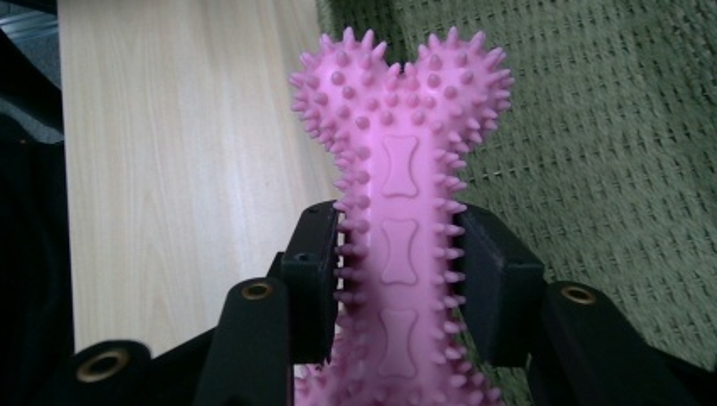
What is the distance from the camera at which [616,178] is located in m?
0.26

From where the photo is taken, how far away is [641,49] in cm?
27.9

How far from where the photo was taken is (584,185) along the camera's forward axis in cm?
26.4

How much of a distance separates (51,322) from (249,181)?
0.25 meters

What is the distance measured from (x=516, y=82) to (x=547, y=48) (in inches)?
1.50

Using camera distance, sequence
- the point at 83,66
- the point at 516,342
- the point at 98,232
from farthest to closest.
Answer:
the point at 83,66 → the point at 98,232 → the point at 516,342

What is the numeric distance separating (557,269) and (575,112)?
119 millimetres

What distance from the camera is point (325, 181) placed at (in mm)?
288

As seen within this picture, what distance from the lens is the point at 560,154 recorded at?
0.885 ft

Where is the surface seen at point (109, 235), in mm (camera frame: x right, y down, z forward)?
(-203, 27, 297)

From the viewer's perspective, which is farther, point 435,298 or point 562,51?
point 562,51

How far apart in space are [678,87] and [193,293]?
1.298 ft

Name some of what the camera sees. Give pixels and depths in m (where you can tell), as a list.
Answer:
- pink spiky bone toy (398, 220)
- basket weave (609, 153): 0.267 m

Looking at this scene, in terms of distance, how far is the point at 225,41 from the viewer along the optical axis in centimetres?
32.5

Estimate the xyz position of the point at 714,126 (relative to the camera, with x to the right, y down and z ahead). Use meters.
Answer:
(0.255, -0.055, 0.262)

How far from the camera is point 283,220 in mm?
285

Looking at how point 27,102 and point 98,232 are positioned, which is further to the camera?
point 27,102

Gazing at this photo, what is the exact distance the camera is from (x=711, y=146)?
26.0cm
